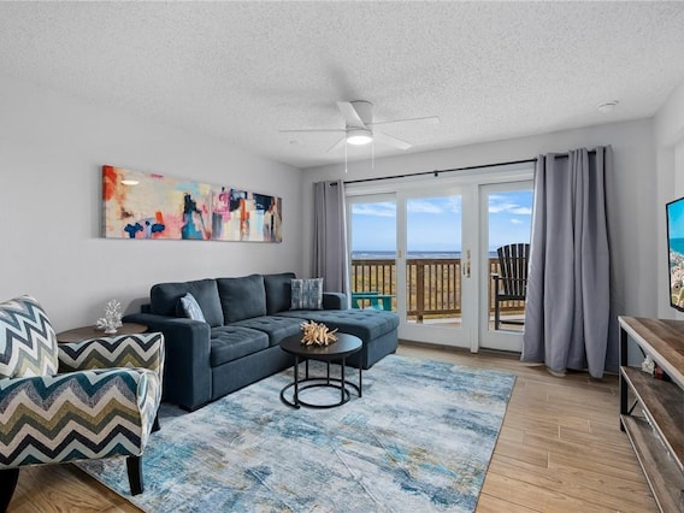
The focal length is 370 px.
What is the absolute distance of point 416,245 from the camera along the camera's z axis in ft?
15.9

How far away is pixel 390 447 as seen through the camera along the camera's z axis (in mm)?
2254

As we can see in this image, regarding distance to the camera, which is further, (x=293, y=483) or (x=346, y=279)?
(x=346, y=279)

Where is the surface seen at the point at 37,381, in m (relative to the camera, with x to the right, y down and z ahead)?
(-1.36, 0.56, 1.62)

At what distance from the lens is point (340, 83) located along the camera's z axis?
2.69 metres

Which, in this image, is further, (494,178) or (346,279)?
(346,279)

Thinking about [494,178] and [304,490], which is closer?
[304,490]

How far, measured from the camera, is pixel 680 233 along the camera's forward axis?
2322mm

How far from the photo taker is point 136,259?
3.30 metres

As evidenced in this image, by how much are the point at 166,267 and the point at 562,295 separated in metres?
3.92

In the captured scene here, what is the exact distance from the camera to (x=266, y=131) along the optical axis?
3801 mm

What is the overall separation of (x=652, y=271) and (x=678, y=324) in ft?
4.80

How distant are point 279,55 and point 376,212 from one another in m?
3.02

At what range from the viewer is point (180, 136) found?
3.67m

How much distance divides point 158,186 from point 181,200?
0.27 metres

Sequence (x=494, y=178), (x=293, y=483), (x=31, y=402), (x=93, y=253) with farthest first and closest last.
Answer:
(x=494, y=178)
(x=93, y=253)
(x=293, y=483)
(x=31, y=402)

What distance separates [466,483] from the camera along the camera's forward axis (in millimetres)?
1930

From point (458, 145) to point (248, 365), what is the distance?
3.33 metres

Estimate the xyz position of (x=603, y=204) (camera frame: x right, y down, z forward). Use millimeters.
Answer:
(2482, -499, 3642)

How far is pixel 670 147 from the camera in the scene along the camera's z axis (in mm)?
3293

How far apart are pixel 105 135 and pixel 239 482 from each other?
2861mm

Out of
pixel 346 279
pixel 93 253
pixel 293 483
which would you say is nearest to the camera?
pixel 293 483

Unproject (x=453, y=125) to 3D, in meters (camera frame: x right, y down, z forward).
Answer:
(1.08, -1.28, 3.69)
